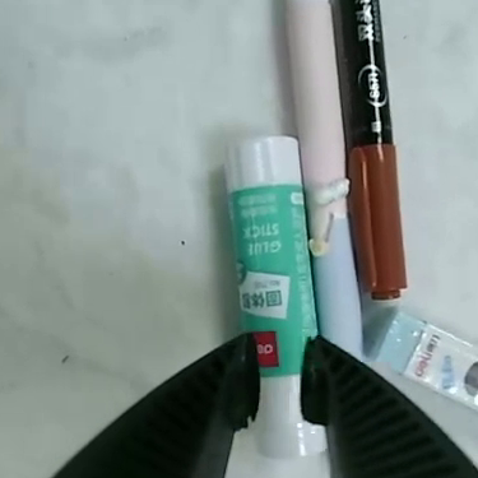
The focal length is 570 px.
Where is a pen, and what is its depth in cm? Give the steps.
Position in the image: (310, 29)
Edge pixels: (303, 173), (344, 169)
Apparent size = sqrt((344 - 303)^2 + (173 - 169)^2) = 41 px
Actual size ≈ 1.2 cm
Depth = focal length * actual size / apparent size = 570 * 1.2 / 41 = 16.7 cm
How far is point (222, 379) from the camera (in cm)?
12.1
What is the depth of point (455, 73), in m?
0.175
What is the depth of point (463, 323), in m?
0.177
